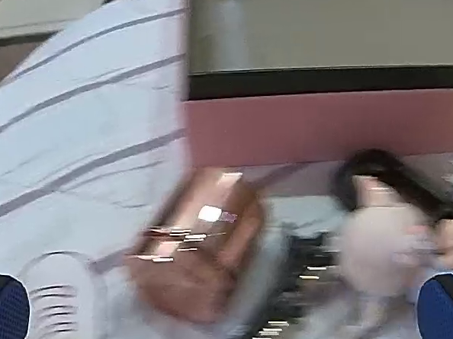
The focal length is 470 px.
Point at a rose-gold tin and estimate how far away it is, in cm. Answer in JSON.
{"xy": [190, 254], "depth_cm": 16.9}
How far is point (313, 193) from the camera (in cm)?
23.5
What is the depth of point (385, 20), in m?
0.359
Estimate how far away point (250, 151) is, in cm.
23.9
